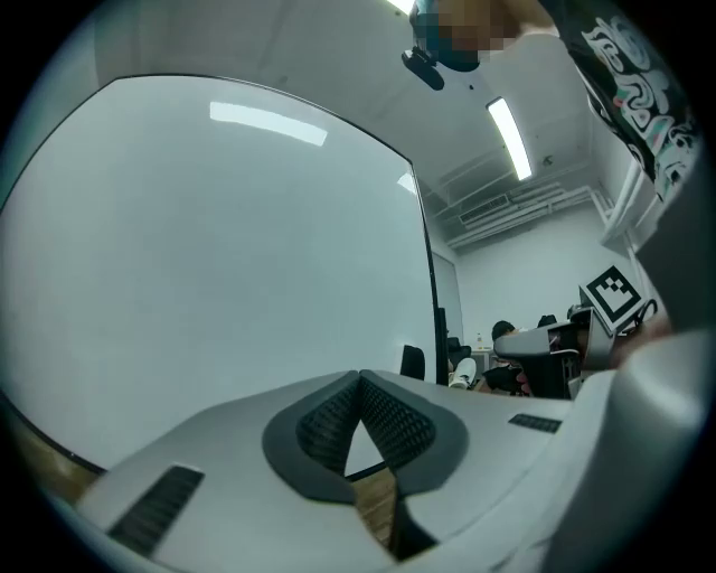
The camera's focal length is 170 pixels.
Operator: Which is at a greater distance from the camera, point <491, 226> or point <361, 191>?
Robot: Point <491, 226>.
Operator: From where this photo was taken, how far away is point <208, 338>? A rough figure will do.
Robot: 15 centimetres.
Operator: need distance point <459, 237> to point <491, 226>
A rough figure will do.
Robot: 67 centimetres.
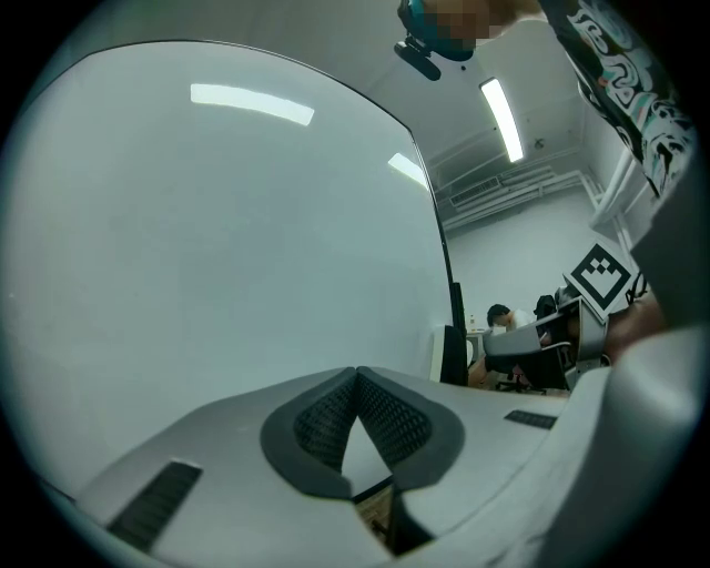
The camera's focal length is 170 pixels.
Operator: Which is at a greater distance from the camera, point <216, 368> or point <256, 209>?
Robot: Point <256, 209>.
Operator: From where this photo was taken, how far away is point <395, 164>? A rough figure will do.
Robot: 31 centimetres.
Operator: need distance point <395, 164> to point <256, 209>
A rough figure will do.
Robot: 31 centimetres.
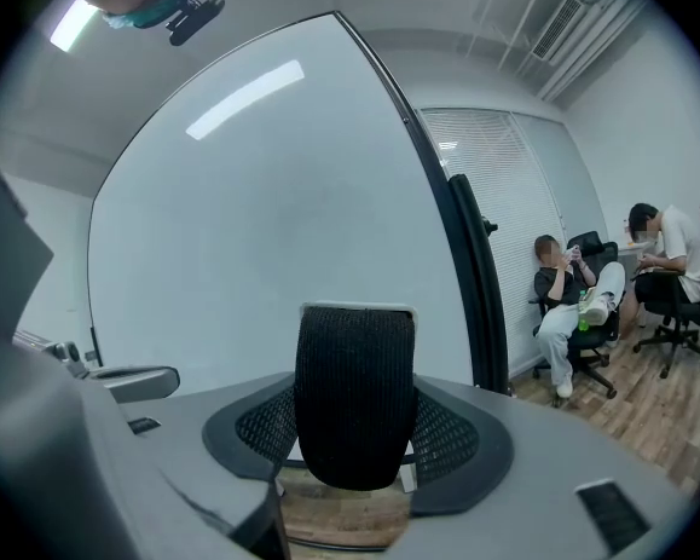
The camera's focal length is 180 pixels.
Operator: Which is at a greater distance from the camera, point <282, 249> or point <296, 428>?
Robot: Point <282, 249>.
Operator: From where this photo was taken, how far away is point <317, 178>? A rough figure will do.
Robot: 19 centimetres.
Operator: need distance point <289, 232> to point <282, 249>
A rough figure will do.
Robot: 2 centimetres.
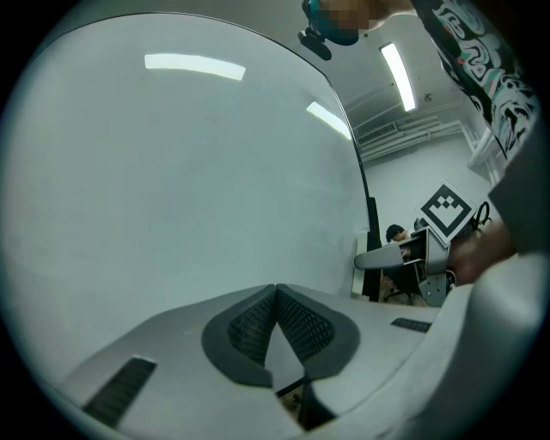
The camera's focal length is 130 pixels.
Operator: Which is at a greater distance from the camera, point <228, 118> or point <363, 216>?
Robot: Point <363, 216>.
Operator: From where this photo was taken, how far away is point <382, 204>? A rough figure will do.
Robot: 250 centimetres.
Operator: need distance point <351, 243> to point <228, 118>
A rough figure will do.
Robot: 26 centimetres.
